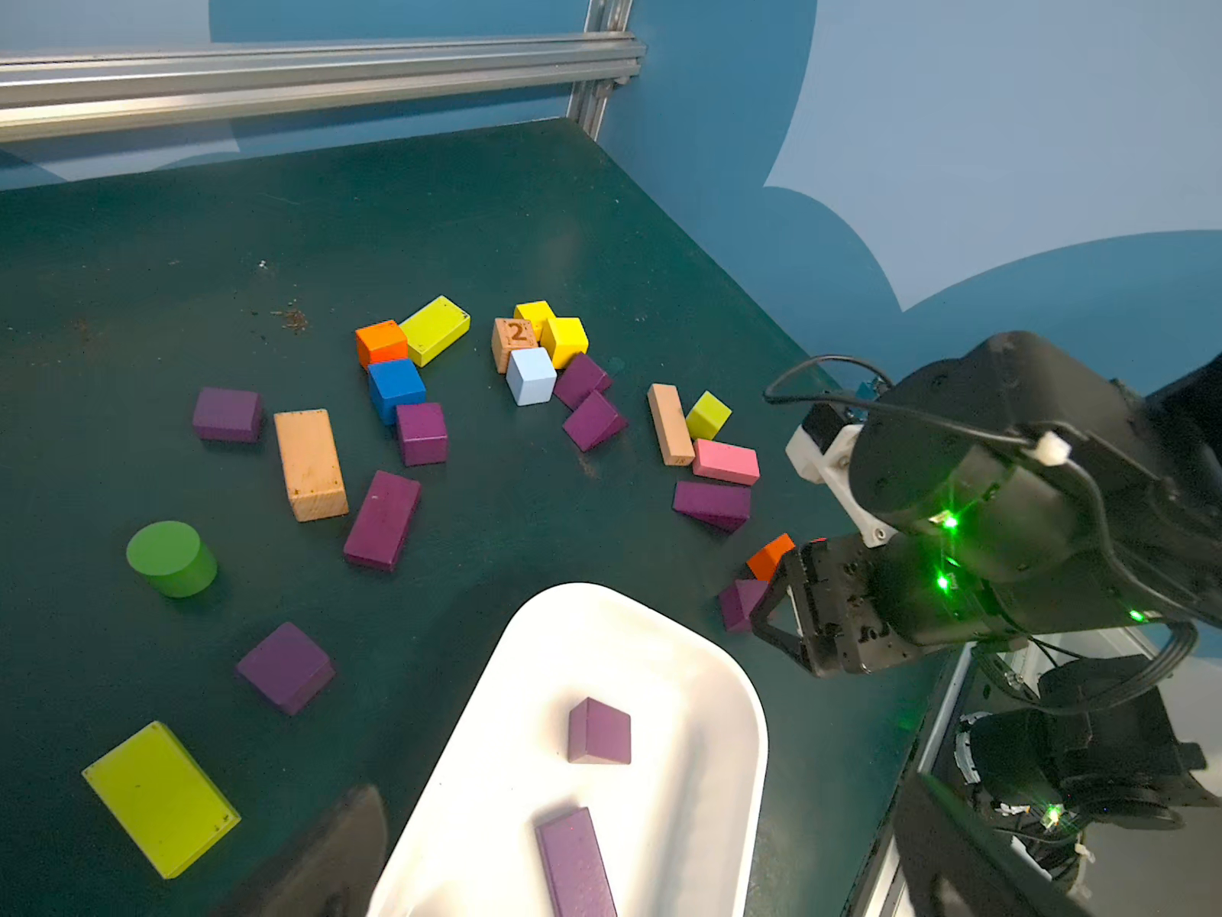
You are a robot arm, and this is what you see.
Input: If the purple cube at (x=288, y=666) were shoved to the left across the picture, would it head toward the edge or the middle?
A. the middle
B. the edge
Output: B
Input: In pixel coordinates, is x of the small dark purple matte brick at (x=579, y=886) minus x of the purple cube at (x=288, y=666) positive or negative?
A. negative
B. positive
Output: B
